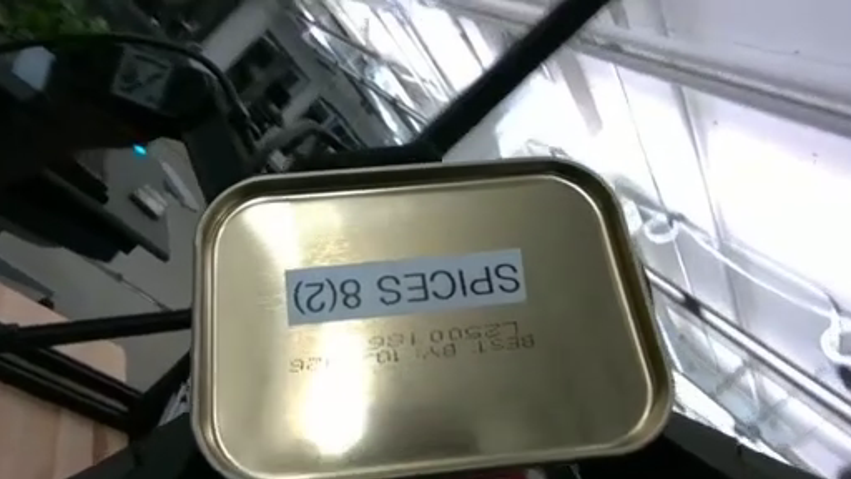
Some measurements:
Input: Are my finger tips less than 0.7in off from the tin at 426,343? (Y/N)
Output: N
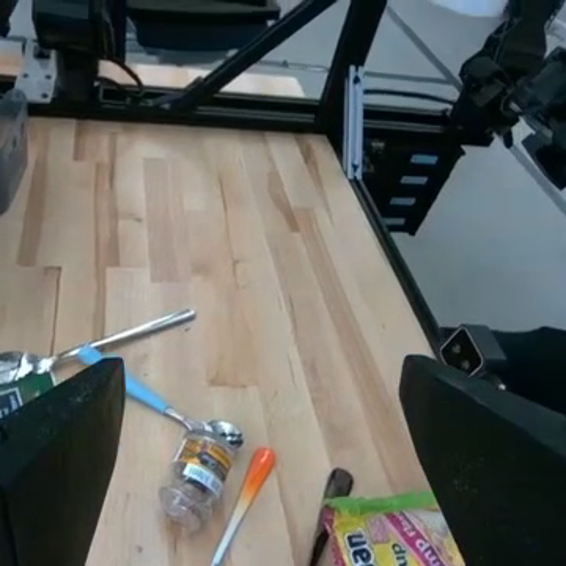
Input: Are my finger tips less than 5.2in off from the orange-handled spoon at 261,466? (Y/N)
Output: N
